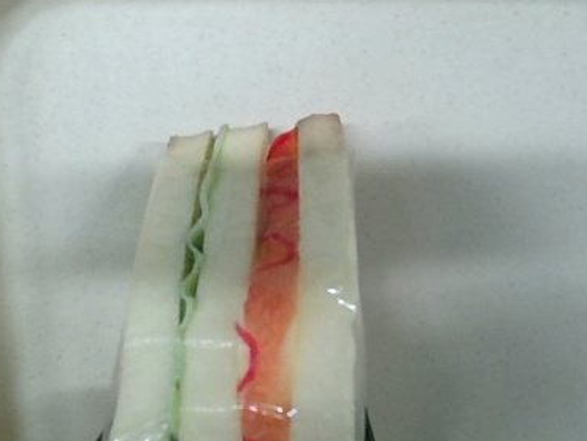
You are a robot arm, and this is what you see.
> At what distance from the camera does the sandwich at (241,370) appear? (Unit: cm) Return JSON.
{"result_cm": 12.2}
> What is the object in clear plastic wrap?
It is a packaged sandwich.
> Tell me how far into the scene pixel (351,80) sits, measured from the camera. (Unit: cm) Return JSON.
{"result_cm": 17.1}
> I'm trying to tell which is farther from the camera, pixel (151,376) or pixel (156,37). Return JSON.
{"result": "pixel (156,37)"}
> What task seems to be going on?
Picking up or placing a wrapped item
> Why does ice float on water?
Ice floats because it is less dense than liquid water.
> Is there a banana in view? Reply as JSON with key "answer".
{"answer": "no"}
